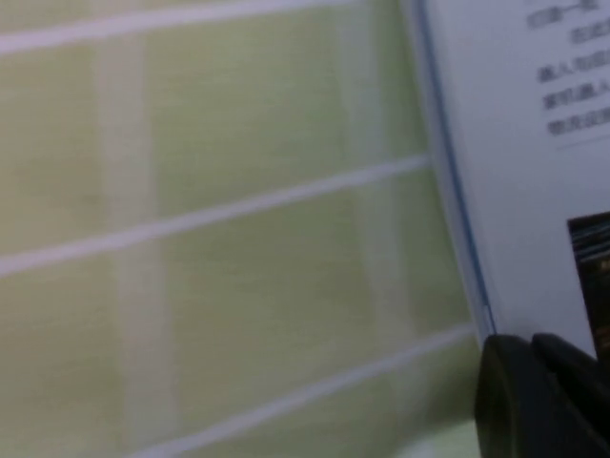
**Point [110, 26] — depth in centimeters? Leave out the unit.**
13.4

**Along the viewing direction, how far away is point [608, 408] in centimeters? Leave out the unit.**
8.5

**Can you estimate how far point [52, 199] is from point [118, 118] in centimeters? Leave out the unit.**
2.3

